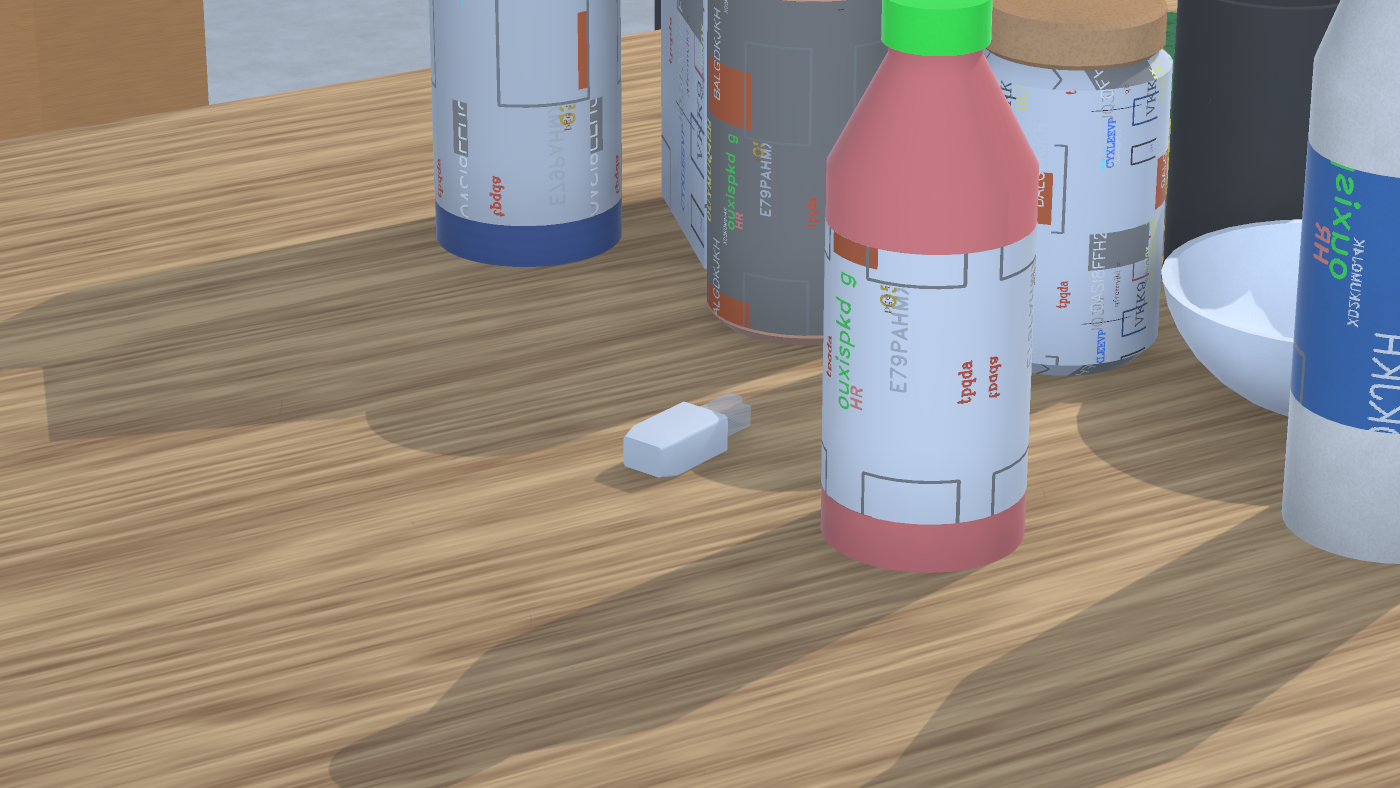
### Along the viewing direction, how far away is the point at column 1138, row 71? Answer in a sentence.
The distance from the camera to the point at column 1138, row 71 is 1.099m.

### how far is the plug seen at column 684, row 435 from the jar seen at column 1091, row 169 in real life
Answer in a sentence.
The vector from the jar seen at column 1091, row 169 to the plug seen at column 684, row 435 has a length of 0.155m.

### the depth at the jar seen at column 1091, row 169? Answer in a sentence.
The distance between the camera and the jar seen at column 1091, row 169 comes out to 1.101m.

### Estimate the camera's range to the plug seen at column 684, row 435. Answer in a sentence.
The plug seen at column 684, row 435 appears at a camera distance of 1.061m.

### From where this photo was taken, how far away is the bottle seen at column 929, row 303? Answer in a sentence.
The photo places the bottle seen at column 929, row 303 at a depth of 0.970m.

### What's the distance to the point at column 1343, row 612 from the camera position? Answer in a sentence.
The depth of the point at column 1343, row 612 is 0.980m.

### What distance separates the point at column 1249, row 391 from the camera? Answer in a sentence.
The camera is separated from the point at column 1249, row 391 by 1.088m.

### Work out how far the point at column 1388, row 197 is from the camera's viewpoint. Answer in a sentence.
From the lens, the point at column 1388, row 197 is about 0.968m away.

